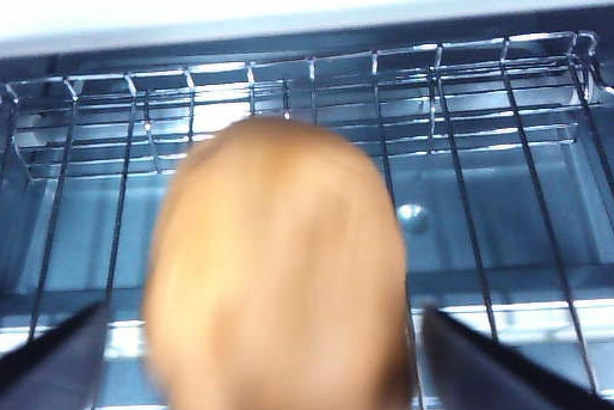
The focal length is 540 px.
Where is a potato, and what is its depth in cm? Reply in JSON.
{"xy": [281, 297], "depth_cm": 8.0}
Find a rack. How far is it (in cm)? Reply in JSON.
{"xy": [502, 104], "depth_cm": 25.1}
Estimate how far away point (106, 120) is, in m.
0.266
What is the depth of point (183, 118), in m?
0.265
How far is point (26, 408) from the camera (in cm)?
9.9
